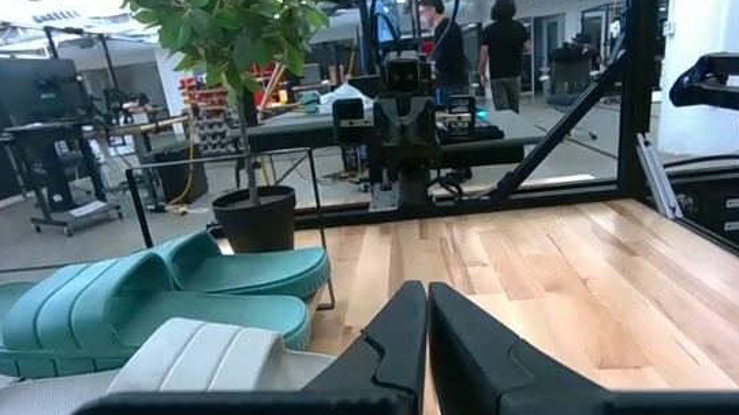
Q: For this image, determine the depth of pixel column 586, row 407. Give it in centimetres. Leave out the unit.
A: 3.6
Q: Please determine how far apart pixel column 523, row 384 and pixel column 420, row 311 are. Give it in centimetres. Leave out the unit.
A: 2.9
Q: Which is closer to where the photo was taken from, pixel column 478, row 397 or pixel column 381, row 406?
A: pixel column 381, row 406
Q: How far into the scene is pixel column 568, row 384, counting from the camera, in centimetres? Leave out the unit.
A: 5.5
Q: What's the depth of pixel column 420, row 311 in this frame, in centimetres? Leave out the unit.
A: 8.4
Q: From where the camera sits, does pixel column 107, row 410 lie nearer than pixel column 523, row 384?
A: yes
